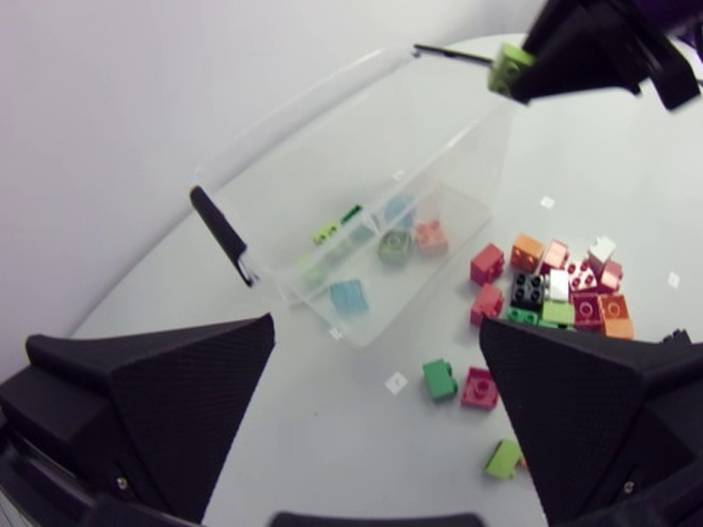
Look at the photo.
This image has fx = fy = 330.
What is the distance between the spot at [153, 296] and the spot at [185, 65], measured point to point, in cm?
About 37.0 cm, straight-line.
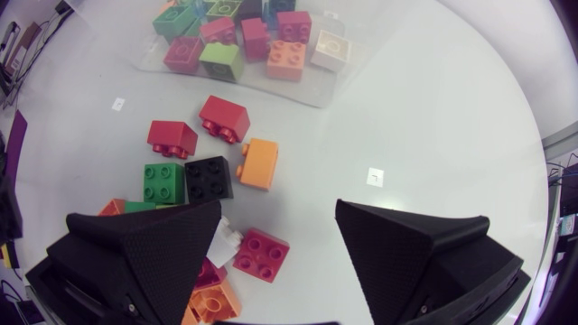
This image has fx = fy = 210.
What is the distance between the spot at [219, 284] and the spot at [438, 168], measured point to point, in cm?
About 22.9 cm, straight-line.
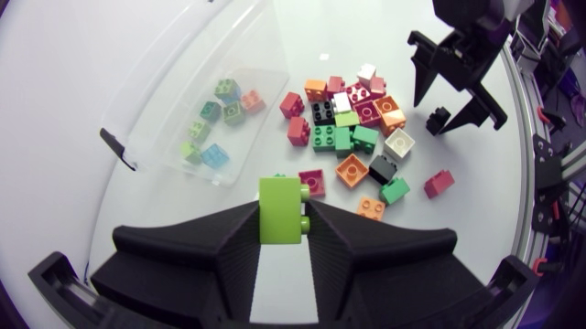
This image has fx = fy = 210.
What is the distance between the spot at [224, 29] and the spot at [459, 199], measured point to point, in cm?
About 47.5 cm, straight-line.
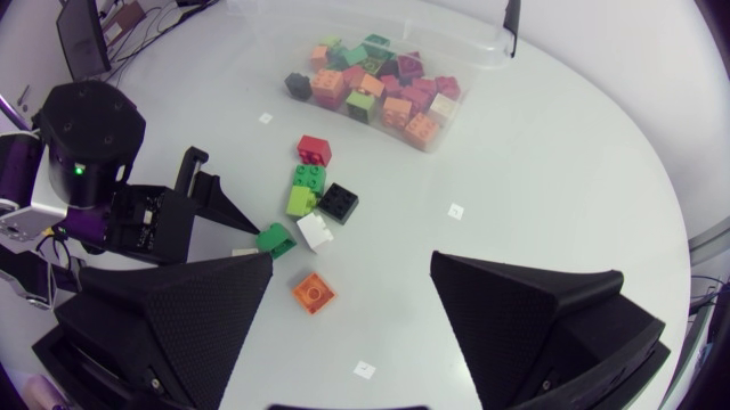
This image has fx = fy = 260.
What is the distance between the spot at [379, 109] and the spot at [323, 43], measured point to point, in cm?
About 9.6 cm, straight-line.
